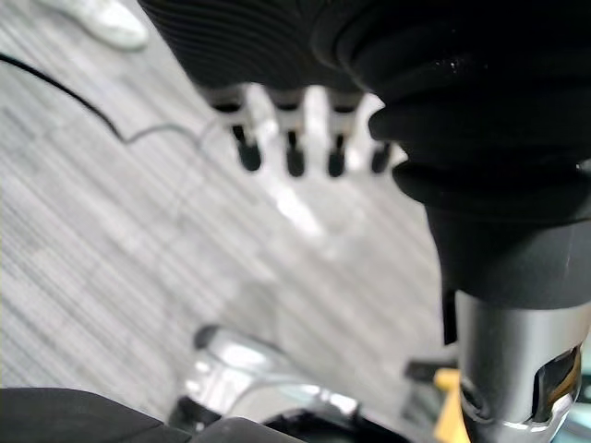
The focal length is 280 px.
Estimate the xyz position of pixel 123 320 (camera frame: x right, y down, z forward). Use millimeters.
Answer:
(-305, 155, 469)

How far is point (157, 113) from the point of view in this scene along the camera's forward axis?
0.617 m

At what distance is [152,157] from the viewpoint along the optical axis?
58.1 centimetres

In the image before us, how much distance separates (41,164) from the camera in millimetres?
500

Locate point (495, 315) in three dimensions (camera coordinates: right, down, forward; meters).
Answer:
(0.048, 0.022, 0.070)

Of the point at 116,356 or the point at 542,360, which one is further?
the point at 116,356

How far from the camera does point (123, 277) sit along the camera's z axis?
49.1 cm

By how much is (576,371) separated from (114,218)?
0.616 metres

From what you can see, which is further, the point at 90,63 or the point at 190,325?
the point at 90,63

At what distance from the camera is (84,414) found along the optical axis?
4.42 inches

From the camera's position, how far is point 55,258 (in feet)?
1.517

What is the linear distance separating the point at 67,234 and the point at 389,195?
2.428ft

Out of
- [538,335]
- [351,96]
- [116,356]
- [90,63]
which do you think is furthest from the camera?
[90,63]

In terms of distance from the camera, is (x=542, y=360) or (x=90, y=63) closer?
(x=542, y=360)

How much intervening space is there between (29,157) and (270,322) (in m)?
0.533

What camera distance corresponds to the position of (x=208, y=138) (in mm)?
643

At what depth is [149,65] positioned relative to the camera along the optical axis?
0.645 m

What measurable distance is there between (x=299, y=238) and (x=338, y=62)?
0.578 meters

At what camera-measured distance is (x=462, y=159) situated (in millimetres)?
59

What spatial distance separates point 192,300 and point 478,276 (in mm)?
530

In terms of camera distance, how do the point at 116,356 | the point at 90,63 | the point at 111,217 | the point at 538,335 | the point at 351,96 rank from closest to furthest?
the point at 538,335
the point at 351,96
the point at 116,356
the point at 111,217
the point at 90,63

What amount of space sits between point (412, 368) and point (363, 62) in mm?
716

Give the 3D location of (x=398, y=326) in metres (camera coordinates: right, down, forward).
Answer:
(0.225, 0.233, 0.667)
